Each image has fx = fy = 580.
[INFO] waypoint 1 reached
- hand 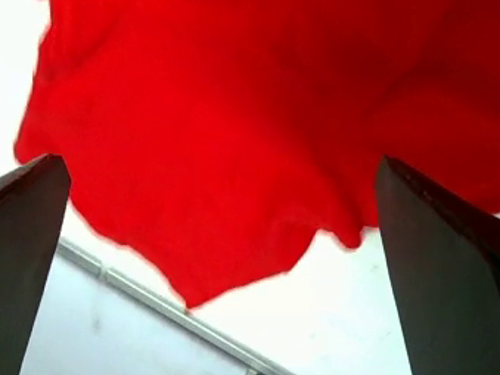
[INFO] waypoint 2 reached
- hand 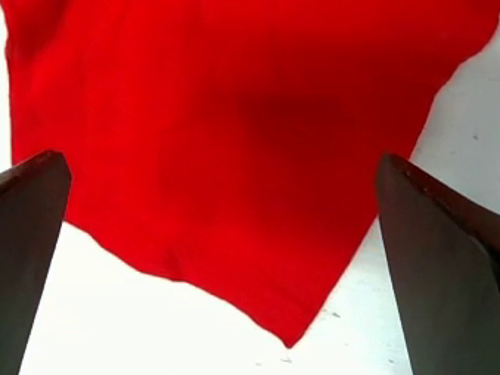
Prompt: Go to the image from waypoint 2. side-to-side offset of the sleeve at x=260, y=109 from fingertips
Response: 12 mm right

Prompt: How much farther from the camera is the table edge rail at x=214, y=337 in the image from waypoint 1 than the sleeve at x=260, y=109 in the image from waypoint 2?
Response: 171 mm

